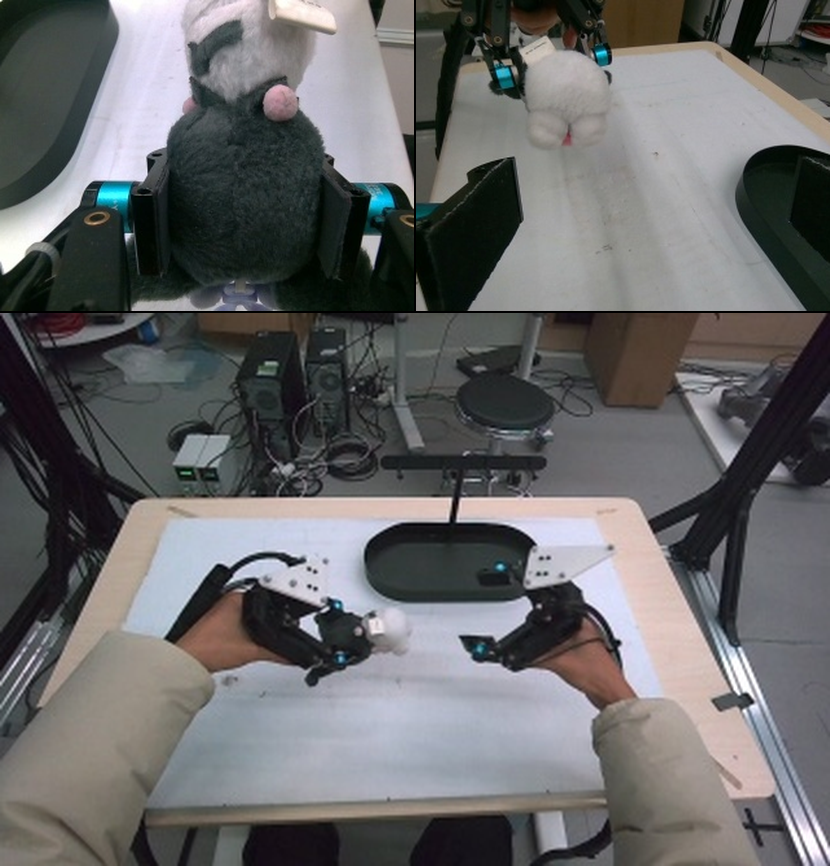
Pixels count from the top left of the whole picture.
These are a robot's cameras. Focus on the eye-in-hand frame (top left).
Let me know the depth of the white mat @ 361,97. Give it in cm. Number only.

27.4

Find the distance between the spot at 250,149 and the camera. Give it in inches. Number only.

2.7

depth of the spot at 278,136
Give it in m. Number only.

0.069

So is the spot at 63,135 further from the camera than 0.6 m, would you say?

no

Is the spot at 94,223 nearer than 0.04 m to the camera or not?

no

